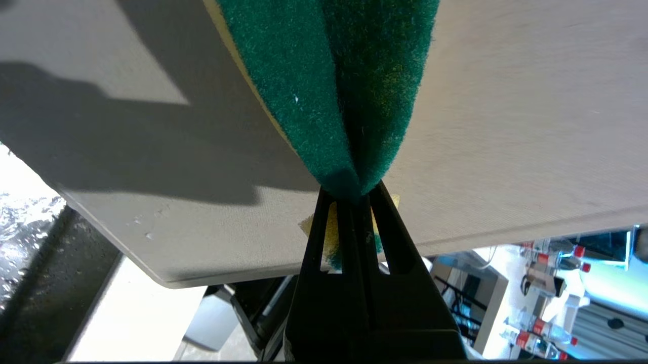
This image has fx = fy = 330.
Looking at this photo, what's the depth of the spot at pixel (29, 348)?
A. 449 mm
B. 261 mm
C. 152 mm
A

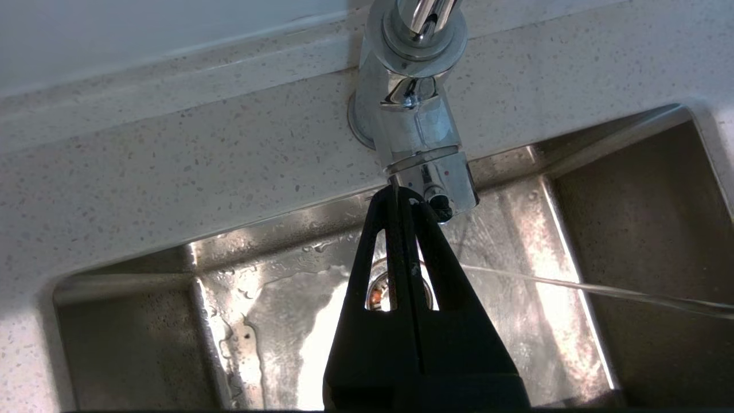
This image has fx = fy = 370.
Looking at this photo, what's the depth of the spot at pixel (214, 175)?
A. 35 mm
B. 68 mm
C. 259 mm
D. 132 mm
C

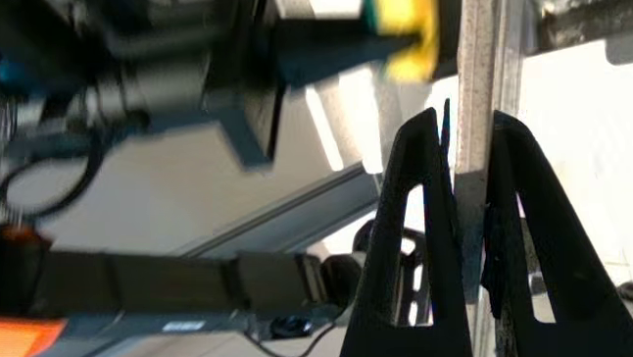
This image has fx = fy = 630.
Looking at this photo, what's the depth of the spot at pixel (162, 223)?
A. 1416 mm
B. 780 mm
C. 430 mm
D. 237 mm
B

